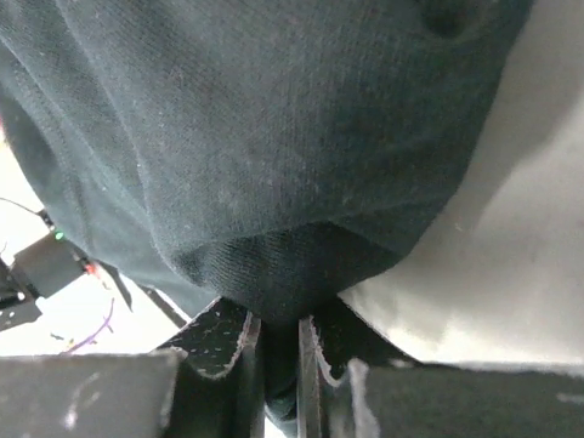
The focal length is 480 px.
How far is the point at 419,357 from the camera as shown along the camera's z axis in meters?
0.135

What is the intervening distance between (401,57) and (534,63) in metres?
0.020

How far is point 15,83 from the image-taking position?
152 mm

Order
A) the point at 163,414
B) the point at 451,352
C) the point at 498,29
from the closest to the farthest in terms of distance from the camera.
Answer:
1. the point at 163,414
2. the point at 498,29
3. the point at 451,352

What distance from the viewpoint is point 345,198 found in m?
0.081

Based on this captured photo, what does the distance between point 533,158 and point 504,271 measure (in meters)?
0.027

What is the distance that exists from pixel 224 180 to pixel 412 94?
0.119ft

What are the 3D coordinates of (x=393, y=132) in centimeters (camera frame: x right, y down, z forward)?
(1.6, -1.4, 7.4)

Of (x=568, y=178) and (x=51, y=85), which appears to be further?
(x=51, y=85)

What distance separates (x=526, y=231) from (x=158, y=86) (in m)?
0.072

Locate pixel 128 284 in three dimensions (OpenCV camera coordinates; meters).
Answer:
(-0.161, 0.064, 0.474)

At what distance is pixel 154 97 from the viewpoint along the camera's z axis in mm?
88

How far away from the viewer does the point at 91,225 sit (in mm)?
180

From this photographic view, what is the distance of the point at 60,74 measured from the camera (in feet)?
0.411

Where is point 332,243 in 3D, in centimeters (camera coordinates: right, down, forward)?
(0.8, 0.5, 9.6)

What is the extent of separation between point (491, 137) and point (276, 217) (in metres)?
0.040

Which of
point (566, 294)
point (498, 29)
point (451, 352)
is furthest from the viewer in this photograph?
point (451, 352)

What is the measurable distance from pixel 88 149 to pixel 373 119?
112 mm

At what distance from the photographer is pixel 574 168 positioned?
7.2cm

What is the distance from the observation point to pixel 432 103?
71mm

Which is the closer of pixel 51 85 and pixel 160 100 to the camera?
pixel 160 100

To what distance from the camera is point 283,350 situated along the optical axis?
0.103 meters

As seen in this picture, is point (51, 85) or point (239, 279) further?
point (51, 85)
